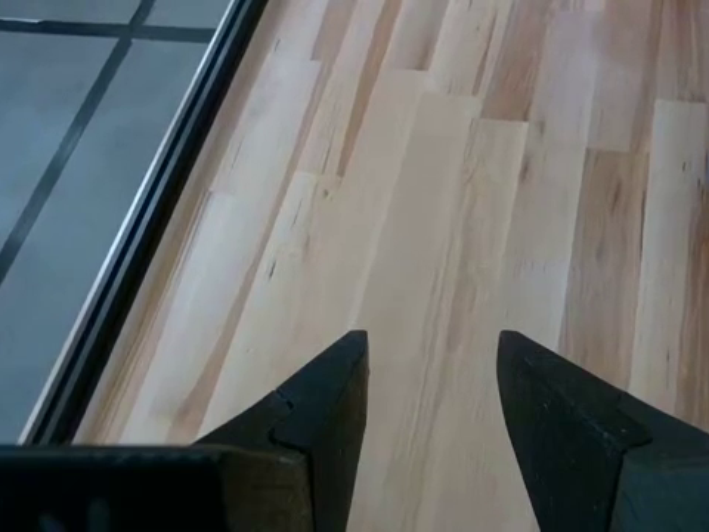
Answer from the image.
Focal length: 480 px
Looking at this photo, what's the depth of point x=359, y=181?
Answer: about 38.0 cm
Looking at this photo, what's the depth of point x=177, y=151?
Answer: about 42.3 cm
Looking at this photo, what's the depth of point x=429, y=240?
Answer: about 34.5 cm
